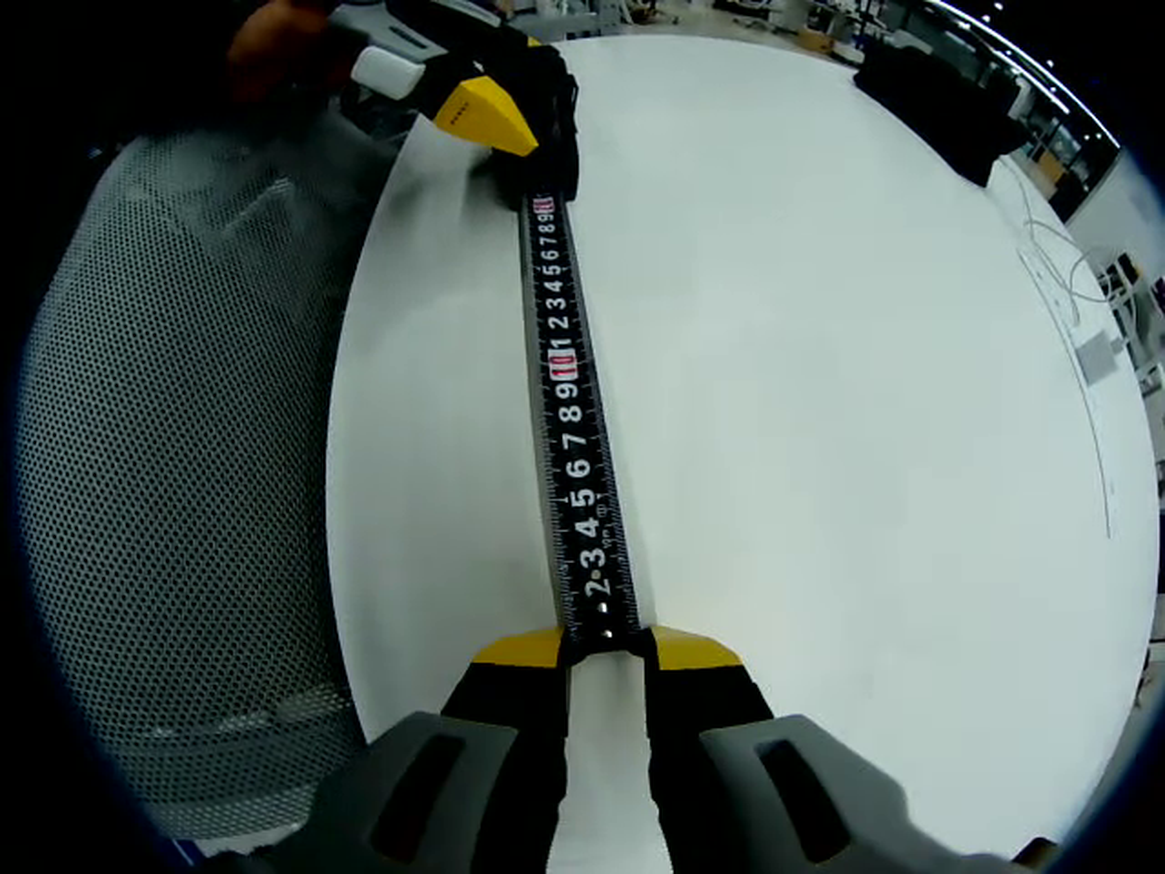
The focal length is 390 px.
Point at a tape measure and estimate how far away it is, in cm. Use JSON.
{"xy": [579, 496], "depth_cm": 12.6}
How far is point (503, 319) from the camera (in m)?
0.160
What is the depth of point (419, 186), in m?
0.199
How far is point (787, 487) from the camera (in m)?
0.133
